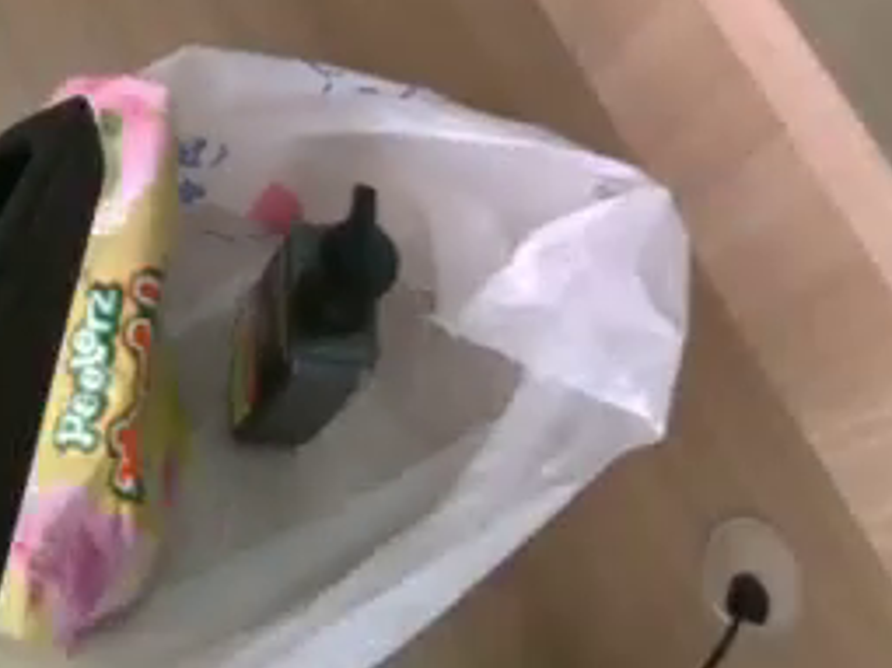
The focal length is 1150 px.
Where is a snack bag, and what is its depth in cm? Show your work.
Position in the image: (113, 431)
Edges: (75, 646), (143, 80)
Apparent size = √((143 − 75)² + (646 − 80)²) = 570 px
Physical size ≈ 19.4 cm
Distance from the camera = focal length × physical size ÷ apparent size = 1150 × 19.4 ÷ 570 = 39.1 cm
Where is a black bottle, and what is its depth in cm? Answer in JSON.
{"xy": [306, 334], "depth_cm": 39.4}
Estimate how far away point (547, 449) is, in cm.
37.7
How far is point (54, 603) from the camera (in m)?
0.374
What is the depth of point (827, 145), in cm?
34.4
